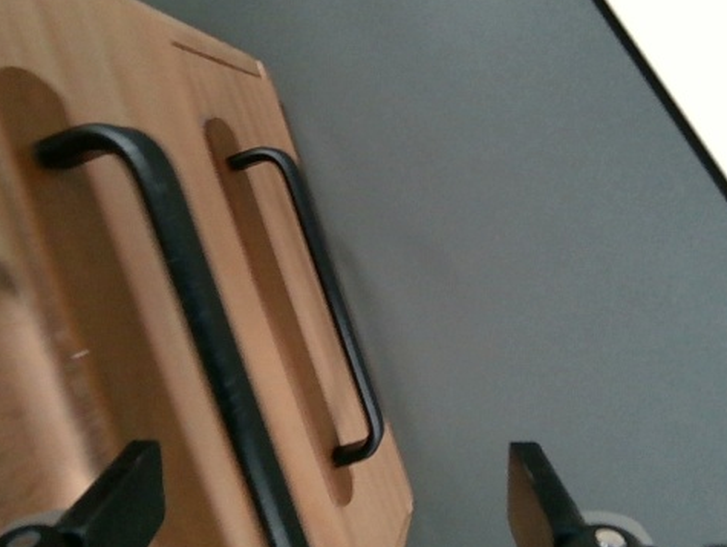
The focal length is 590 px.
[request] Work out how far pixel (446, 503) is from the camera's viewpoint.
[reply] I'd say 443 millimeters.
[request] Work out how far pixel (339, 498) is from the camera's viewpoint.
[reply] I'd say 320 millimeters.
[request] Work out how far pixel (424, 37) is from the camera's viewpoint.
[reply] I'd say 390 millimeters.
